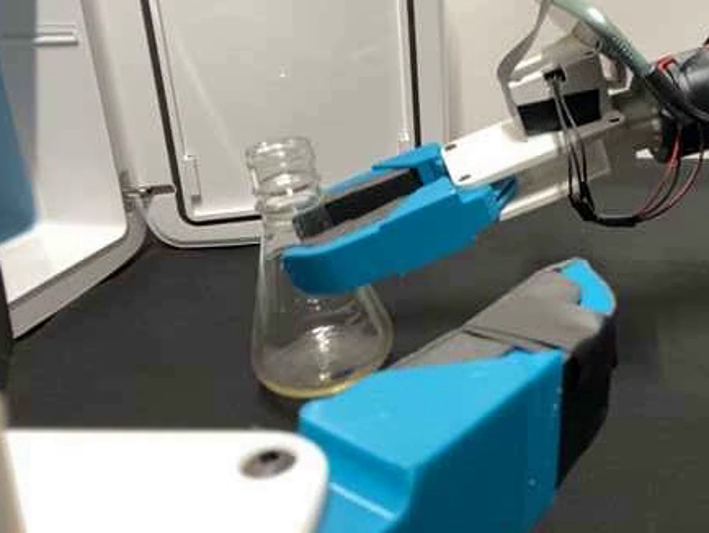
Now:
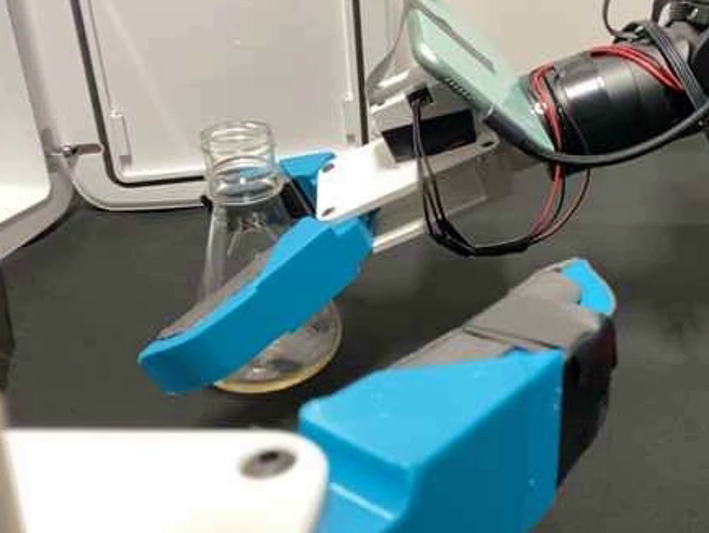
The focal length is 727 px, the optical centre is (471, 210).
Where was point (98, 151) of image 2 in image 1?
[171, 191]
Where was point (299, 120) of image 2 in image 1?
[357, 160]
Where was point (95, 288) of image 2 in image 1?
[167, 322]
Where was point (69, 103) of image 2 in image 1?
[145, 147]
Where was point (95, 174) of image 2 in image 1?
[168, 213]
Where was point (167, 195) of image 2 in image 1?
[233, 233]
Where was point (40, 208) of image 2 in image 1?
[116, 246]
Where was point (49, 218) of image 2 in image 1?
[125, 255]
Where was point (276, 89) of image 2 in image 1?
[336, 131]
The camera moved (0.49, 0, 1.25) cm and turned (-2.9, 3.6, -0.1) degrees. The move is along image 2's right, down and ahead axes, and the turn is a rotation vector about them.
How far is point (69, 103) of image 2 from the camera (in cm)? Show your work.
Match in image 1: (145, 147)
Lens distortion: too large to triangulate
Depth by eye ≈ 56.5 cm
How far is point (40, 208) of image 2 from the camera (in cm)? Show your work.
Match in image 1: (116, 246)
Lens distortion: too large to triangulate
Depth by eye ≈ 55.6 cm
